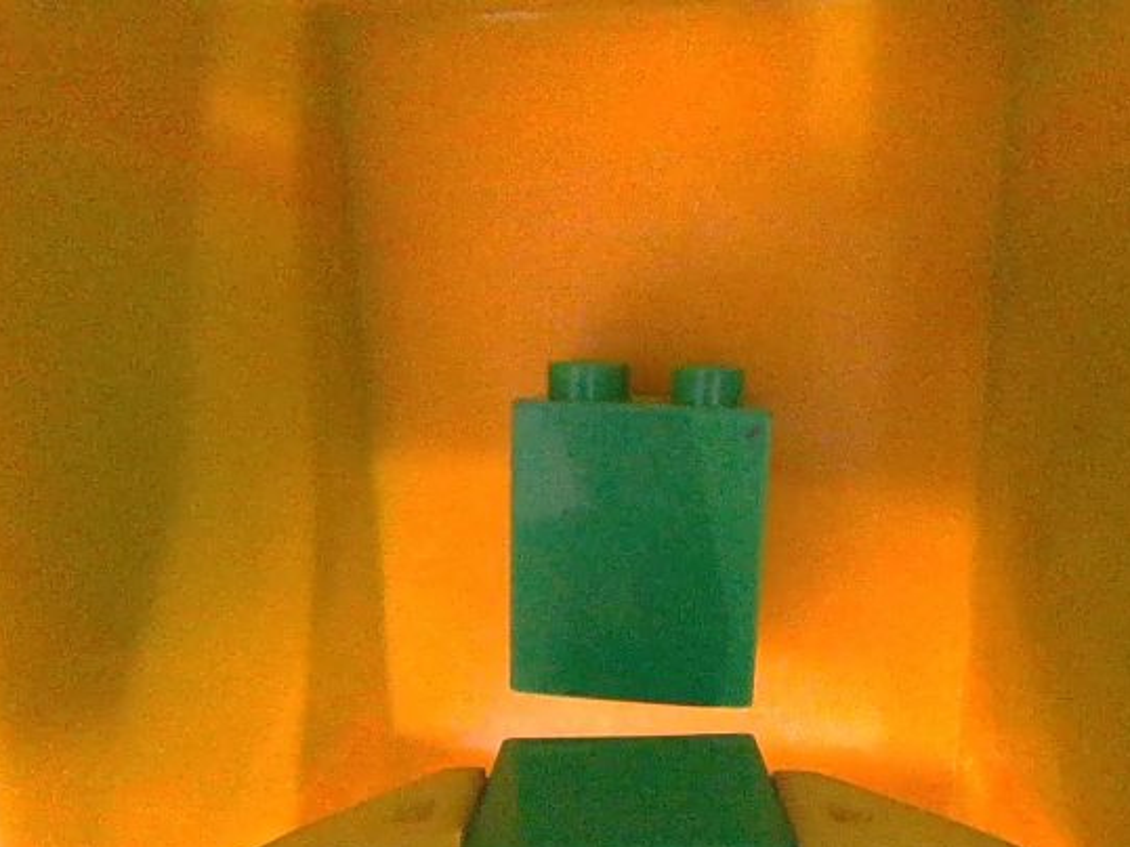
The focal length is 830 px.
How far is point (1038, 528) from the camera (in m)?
0.12
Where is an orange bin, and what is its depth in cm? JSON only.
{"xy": [271, 246], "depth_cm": 11.0}
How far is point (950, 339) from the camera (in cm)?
12.4
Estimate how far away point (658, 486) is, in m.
0.10
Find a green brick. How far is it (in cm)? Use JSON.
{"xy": [641, 494], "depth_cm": 10.3}
